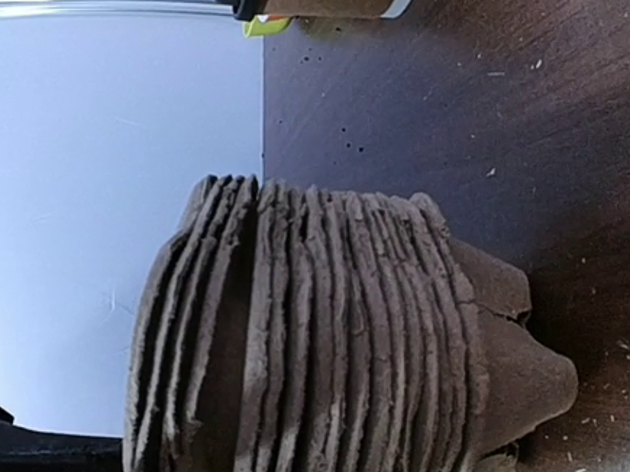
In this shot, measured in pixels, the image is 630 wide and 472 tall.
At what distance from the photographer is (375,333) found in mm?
100

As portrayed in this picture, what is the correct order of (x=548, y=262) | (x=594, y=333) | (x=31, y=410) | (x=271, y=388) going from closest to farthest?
(x=271, y=388), (x=594, y=333), (x=548, y=262), (x=31, y=410)

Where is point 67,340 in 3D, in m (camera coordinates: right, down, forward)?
(-0.351, 0.148, 0.626)

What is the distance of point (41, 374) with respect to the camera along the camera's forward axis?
0.61m

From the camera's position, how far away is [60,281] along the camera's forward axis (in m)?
0.63

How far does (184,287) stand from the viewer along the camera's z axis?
0.10 metres

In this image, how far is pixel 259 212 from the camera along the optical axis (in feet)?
0.38

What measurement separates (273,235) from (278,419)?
4.1 cm

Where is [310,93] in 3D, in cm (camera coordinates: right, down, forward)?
(-0.3, -13.2, 44.4)

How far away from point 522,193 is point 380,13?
150 millimetres

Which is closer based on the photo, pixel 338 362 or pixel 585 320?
pixel 338 362

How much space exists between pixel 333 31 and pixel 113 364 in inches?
20.94

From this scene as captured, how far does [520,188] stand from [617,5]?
0.07 meters

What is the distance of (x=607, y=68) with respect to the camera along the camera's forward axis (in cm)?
12.5

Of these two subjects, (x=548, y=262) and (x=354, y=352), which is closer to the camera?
(x=354, y=352)

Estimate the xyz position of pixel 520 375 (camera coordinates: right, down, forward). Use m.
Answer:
(0.052, 0.034, 0.113)

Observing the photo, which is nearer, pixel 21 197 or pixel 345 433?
pixel 345 433

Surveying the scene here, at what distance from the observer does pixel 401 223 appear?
0.12 m

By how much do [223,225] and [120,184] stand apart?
0.63 m

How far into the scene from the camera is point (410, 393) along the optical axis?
97 millimetres

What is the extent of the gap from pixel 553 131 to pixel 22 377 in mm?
712

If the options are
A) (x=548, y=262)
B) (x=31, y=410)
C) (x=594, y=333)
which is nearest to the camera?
(x=594, y=333)

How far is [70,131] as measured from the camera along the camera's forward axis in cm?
66.4
